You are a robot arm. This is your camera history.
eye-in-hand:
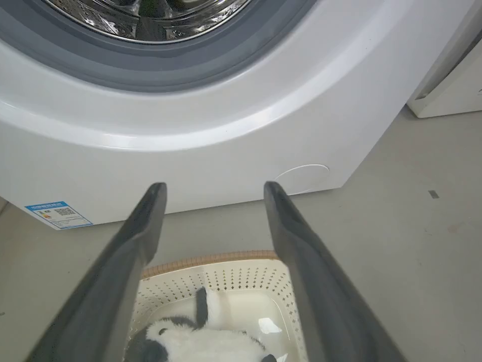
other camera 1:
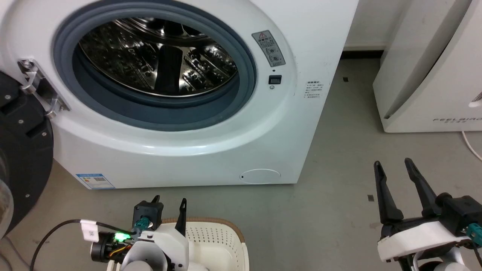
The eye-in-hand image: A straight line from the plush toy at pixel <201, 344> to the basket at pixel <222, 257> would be 12 cm long.
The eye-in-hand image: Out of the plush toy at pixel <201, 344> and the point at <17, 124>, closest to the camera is the point at <17, 124>.
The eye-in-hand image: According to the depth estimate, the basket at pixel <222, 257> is 34 cm from the camera.
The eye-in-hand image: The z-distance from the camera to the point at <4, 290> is 44 cm.
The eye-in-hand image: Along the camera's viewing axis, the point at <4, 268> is 46 cm out.
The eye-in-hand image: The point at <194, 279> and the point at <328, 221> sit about 31 cm from each other.
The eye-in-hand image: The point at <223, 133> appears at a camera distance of 34 cm.
